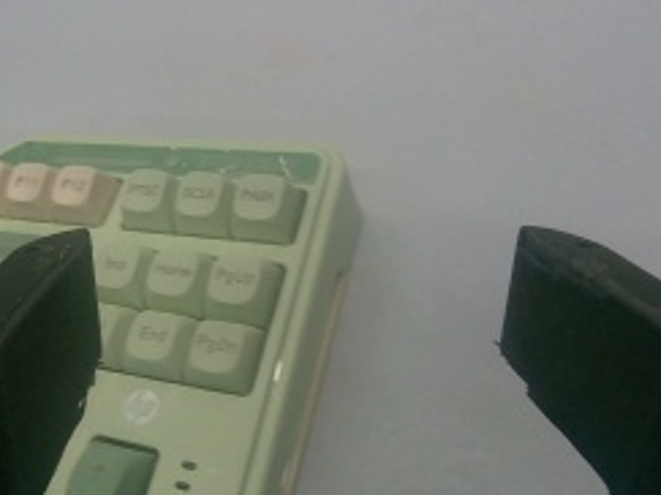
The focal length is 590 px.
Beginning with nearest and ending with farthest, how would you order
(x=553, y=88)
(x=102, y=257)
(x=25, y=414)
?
(x=25, y=414), (x=102, y=257), (x=553, y=88)

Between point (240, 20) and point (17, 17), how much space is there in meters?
0.15

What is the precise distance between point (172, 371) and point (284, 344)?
0.099 ft

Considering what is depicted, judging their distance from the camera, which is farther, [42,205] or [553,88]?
[553,88]

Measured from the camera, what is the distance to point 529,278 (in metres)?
0.10

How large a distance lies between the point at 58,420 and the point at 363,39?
23.6 cm

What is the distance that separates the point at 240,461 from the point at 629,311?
0.10 metres

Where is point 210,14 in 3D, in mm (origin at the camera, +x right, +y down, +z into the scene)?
(-63, -121, 307)

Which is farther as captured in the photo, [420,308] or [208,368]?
[420,308]

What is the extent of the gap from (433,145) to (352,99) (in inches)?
1.72

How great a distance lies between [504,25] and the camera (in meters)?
0.27

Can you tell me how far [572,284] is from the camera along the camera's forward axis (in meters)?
0.09

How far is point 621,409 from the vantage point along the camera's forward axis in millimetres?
81

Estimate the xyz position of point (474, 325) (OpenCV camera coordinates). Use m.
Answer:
(0.043, 0.023, 0.184)

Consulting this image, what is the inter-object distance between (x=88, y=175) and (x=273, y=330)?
82mm

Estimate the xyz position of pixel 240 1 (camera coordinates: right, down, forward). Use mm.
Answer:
(-48, -129, 311)

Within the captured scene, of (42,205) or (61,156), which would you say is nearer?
(42,205)

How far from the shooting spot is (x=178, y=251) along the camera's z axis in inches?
6.50

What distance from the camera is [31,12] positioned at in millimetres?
342

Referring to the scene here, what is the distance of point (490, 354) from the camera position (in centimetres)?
17.8

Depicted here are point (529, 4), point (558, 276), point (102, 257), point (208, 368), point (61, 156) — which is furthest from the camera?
point (529, 4)

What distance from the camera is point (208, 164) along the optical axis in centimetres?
19.2

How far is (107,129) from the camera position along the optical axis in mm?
263
